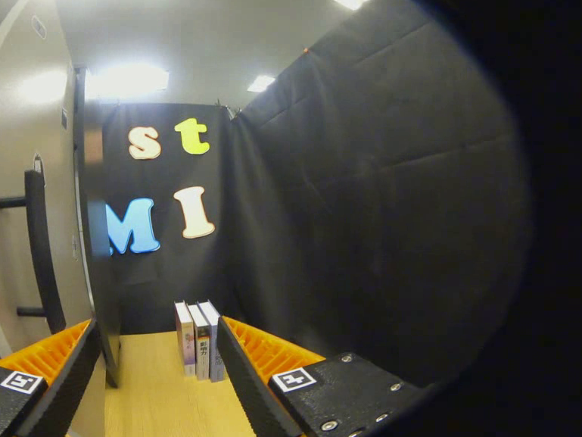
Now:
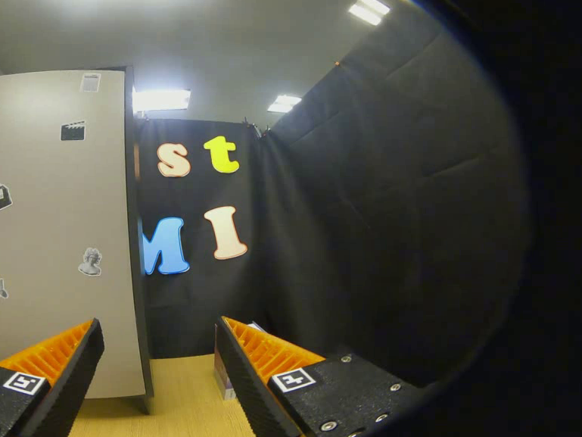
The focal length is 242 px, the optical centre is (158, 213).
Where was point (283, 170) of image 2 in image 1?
[252, 152]
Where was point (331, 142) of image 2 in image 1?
[296, 125]
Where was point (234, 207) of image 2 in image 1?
[203, 188]
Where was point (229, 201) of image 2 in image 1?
[199, 182]
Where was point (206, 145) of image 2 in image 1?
[177, 128]
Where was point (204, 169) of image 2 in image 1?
[175, 151]
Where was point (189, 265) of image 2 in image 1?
[159, 244]
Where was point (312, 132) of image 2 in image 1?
[279, 115]
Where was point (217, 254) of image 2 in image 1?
[186, 233]
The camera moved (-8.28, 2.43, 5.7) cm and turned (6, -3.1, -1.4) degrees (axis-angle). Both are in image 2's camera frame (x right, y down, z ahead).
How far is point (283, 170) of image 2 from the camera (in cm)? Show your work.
Same point in image 1: (252, 152)
Lens distortion: too large to triangulate
Depth by eye ≈ 113.2 cm
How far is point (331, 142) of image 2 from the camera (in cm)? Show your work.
Same point in image 1: (296, 125)
Lens distortion: too large to triangulate
Depth by eye ≈ 73.4 cm
